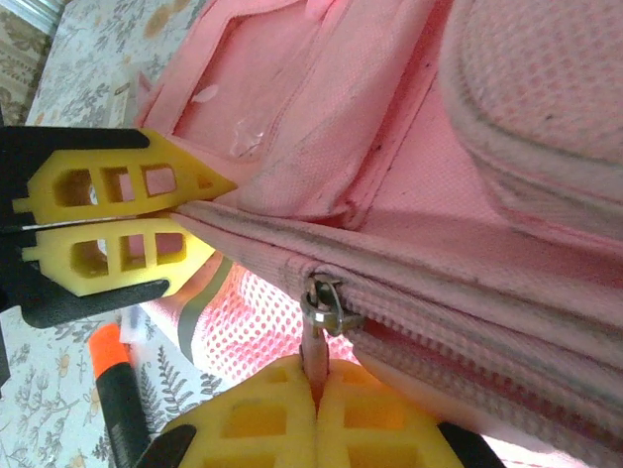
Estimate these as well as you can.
### Range to the spot at pixel (173, 244) (cm)? Answer in a sentence.
The camera depth at the spot at pixel (173, 244) is 12.9 cm.

### If you stretched a string from the spot at pixel (151, 116) straight to the spot at pixel (376, 43), how long would it be (cm)? Answer in a sentence.
The direct distance between the spot at pixel (151, 116) and the spot at pixel (376, 43) works out to 13.2 cm.

### How far from the camera would you say the spot at pixel (226, 172) is (cm)? Tell me briefly.
The depth of the spot at pixel (226, 172) is 14.1 cm.

### How far is the spot at pixel (173, 244) from the spot at pixel (218, 338) (cm)? Answer in a sentence.
The real-world distance between the spot at pixel (173, 244) and the spot at pixel (218, 338) is approximately 3.6 cm.

### Let me check the distance from the spot at pixel (181, 189) to the spot at pixel (226, 172). (in cm) Answer in a sentence.
From the spot at pixel (181, 189) to the spot at pixel (226, 172) it is 2.1 cm.

### Farther one, the spot at pixel (218, 338) or the spot at pixel (376, 43)? Answer in a sentence.
In terms of distance to the camera, between the spot at pixel (218, 338) and the spot at pixel (376, 43) the larger belongs to the spot at pixel (218, 338).

### Please identify which of the spot at pixel (181, 189) and the spot at pixel (509, 420) is nearest the camera. Answer in a sentence.
Of the spot at pixel (181, 189) and the spot at pixel (509, 420), the lower depth value goes to the spot at pixel (509, 420).

### What is the distance between the camera and the spot at pixel (151, 116) (cm)? Answer in a sentence.
From the viewpoint of this photo, the spot at pixel (151, 116) is 18.2 cm away.

